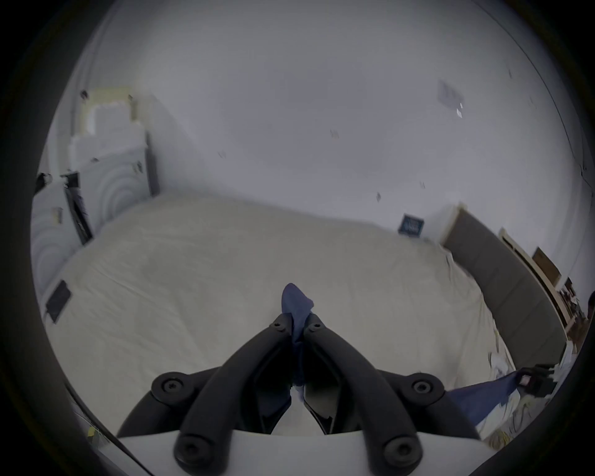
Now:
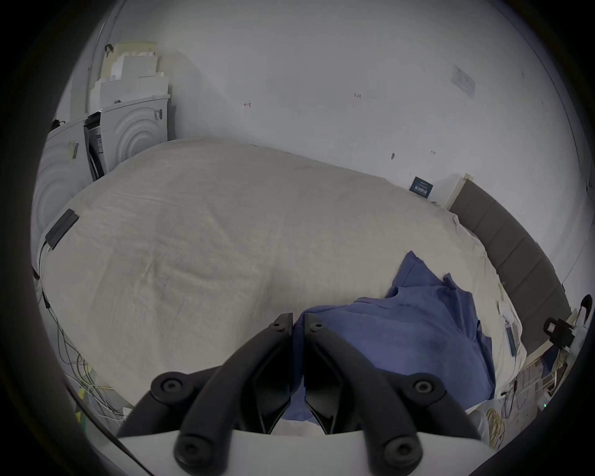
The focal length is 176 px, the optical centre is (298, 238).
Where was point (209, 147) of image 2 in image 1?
[185, 209]
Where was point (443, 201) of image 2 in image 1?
[436, 236]
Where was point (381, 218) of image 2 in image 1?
[358, 291]
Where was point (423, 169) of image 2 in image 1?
[412, 204]
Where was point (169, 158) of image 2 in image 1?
[146, 227]
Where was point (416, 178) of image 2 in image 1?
[406, 216]
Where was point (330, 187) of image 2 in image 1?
[303, 257]
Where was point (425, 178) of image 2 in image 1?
[416, 214]
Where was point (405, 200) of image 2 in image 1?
[391, 249]
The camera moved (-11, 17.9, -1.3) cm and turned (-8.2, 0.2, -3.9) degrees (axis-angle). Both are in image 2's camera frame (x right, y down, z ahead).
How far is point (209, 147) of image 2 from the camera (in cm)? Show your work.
Match in image 1: (185, 209)
Lens distortion: too large to triangulate
Depth by eye ≈ 78.0 cm
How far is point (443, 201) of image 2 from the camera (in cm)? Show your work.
Match in image 1: (436, 236)
Lens distortion: too large to triangulate
Depth by eye ≈ 104.4 cm
